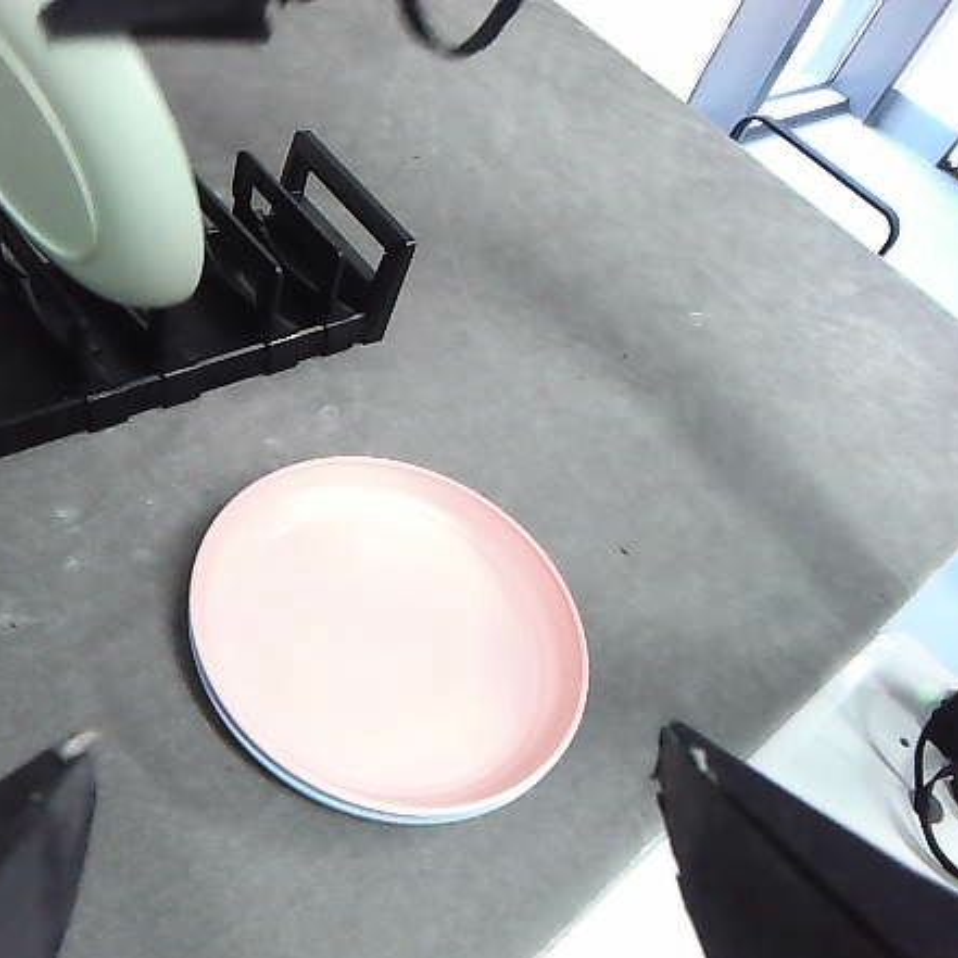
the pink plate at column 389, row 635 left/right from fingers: 4 millimeters right
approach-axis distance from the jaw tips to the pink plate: 350 millimeters
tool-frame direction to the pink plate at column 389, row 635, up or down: down
